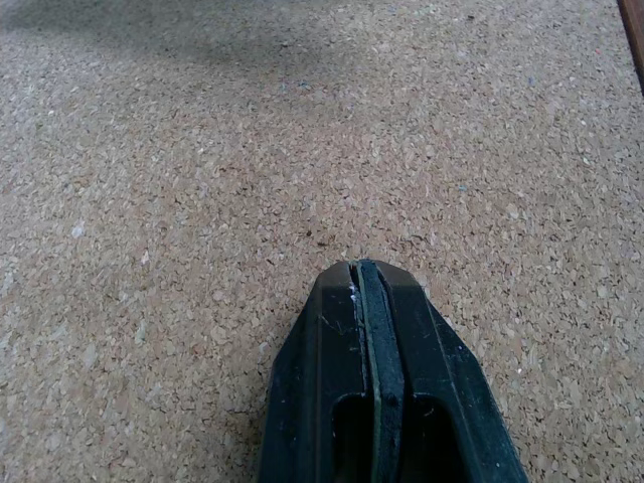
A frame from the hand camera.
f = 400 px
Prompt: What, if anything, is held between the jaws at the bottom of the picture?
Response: Nothing is visibly held

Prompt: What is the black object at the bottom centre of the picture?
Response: A robotic gripper

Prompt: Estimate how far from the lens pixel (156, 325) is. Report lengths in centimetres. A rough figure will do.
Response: Around 10 cm.

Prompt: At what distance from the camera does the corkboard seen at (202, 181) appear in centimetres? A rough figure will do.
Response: Around 12 cm.

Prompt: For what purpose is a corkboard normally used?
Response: Pinning up notes and papers

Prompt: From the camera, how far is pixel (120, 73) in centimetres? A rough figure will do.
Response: Around 15 cm.

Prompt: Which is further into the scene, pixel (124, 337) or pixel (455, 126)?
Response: Pixel (455, 126).

